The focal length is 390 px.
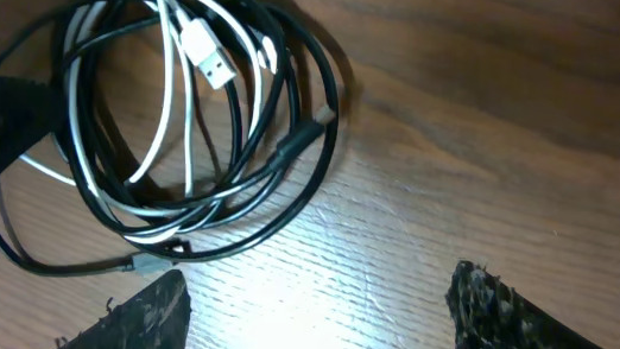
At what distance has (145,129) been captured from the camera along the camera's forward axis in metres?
0.185

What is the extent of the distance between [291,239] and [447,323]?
76mm

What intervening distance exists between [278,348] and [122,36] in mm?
166

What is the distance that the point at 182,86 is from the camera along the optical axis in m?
0.178

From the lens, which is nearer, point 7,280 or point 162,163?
point 162,163

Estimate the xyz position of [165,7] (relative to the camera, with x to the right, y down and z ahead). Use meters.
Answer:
(-0.059, -0.068, 0.155)

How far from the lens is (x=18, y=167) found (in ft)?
0.679

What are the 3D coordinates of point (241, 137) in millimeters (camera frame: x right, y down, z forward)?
(-30, -17, 171)

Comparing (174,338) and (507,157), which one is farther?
(507,157)

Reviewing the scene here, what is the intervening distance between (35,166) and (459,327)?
0.218m

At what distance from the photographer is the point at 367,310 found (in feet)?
0.564

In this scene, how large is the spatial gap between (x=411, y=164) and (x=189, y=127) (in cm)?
10.1

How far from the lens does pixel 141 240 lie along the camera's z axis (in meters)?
0.188

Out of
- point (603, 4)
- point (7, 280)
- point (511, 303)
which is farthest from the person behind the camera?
point (7, 280)

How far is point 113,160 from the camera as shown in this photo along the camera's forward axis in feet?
0.625

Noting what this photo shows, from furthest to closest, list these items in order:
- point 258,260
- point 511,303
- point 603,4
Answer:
point 258,260 → point 603,4 → point 511,303

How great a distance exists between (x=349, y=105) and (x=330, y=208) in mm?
45

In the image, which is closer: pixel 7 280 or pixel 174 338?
pixel 174 338

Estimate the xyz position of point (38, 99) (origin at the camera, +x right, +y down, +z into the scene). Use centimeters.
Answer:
(-11.6, -3.2, 16.3)

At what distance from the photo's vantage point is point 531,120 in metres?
0.146

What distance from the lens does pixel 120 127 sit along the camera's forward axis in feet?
0.618

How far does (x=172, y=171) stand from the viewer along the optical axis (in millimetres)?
185

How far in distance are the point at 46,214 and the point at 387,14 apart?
7.88 inches
